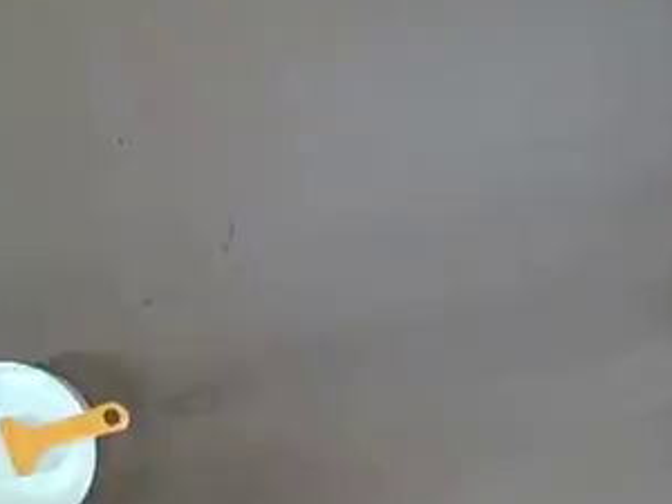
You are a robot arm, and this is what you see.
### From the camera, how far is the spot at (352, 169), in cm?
Close to 60.1 centimeters.

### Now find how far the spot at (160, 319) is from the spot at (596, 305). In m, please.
I'd say 0.305 meters.

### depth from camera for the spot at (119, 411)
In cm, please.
Roughly 55.3 centimeters from the viewpoint.

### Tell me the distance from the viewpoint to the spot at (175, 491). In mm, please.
609 millimeters, roughly.

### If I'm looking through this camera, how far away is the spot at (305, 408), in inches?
Estimated at 23.9 inches.

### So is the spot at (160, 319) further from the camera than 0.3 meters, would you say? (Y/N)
Y.

